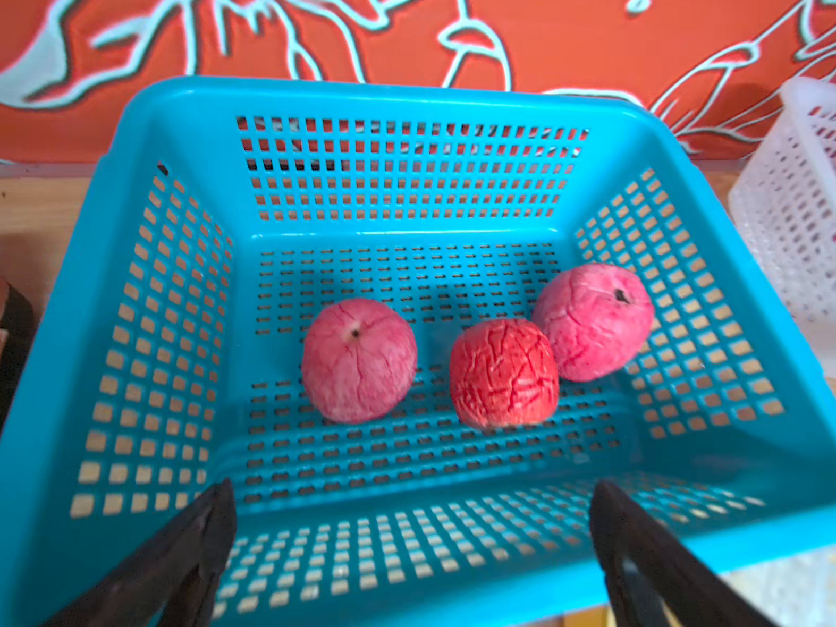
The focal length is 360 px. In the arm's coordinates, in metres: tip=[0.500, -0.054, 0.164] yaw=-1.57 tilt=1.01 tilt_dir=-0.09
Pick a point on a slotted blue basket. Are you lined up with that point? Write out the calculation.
Slotted blue basket: pixel (395, 96)
Where the gripper would land if lowered straight down: (383, 512)
Offset right in the picture: about -0.006 m, ignoring height (the point only appears right of the landing spot because of the viewpoint)
Offset up in the picture: about 0.218 m
Picture right, in the arm's axes = (cos(yaw), sin(yaw)) = (cos(-1.57), sin(-1.57)) = (0.001, -1.000)
Picture up, in the arm's axes = (-sin(yaw), cos(yaw)) = (1.000, 0.001)
Move = offset right * picture right + offset up * picture up = -0.006 * (0.001, -1.000) + 0.218 * (1.000, 0.001) = (0.218, 0.006) m
Goal = tip + move = (0.500, -0.054) + (0.218, 0.006) = (0.718, -0.048) m
Distance to move = sqrt(0.218^2 + 0.006^2) = 0.218 m
Lined up (within 0.02 m)? 0.218 >= 0.02, so no
